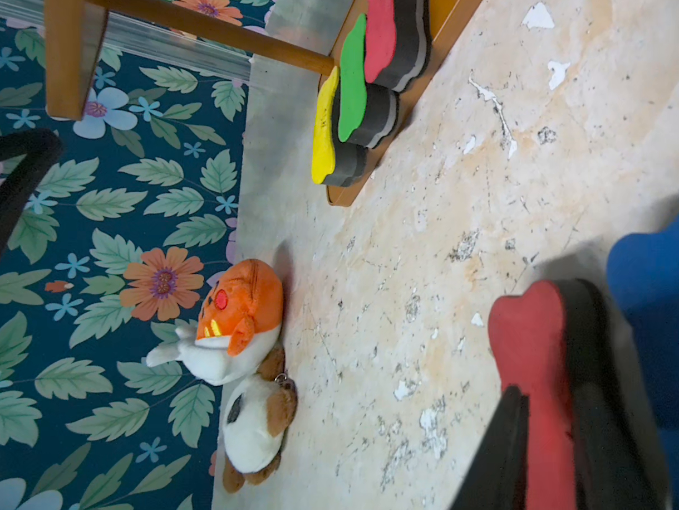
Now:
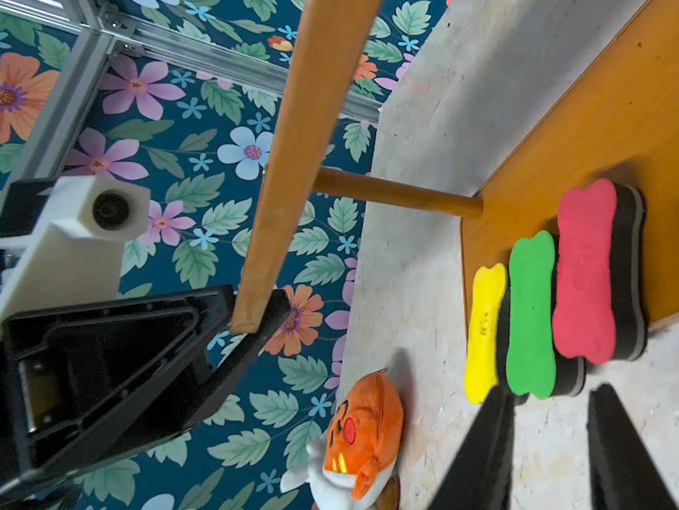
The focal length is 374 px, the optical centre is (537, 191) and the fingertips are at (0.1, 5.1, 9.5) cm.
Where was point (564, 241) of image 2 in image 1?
[369, 6]
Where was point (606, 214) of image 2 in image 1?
out of view
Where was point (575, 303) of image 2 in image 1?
[375, 39]
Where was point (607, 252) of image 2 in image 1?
out of view
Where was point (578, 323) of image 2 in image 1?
[376, 50]
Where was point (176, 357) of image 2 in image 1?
out of view
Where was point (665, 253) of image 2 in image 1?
out of view
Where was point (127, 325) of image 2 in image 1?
out of view
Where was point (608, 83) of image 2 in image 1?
out of view
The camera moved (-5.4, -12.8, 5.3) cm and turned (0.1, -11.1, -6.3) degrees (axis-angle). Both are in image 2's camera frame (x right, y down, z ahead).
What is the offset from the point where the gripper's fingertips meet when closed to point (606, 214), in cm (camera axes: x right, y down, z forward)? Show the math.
Same point in image 1: out of view, so can't triangulate
Estimated depth ≈ 15.8 cm
Right of the camera = (x - centre x) · depth / focal length = (606 - 537) · 15.8 / 374 = 2.9 cm
Down from the camera = (y - centre y) · depth / focal length = (214 - 191) · 15.8 / 374 = 1.0 cm
Offset = (right, down, depth) - fingertips = (2.9, 1.0, 15.8) - (0.1, 5.1, 9.5) = (2.8, -4.1, 6.3) cm
Between the fingers? no
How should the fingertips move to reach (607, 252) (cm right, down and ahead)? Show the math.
Same point in image 1: out of view, so can't triangulate
Estimated depth ≈ 15.3 cm
Right of the camera ≈ 2.9 cm
Down from the camera ≈ 2.3 cm
Offset = (right, down, depth) - fingertips = (2.9, 2.3, 15.3) - (0.1, 5.1, 9.5) = (2.8, -2.8, 5.8) cm
Between the fingers? no
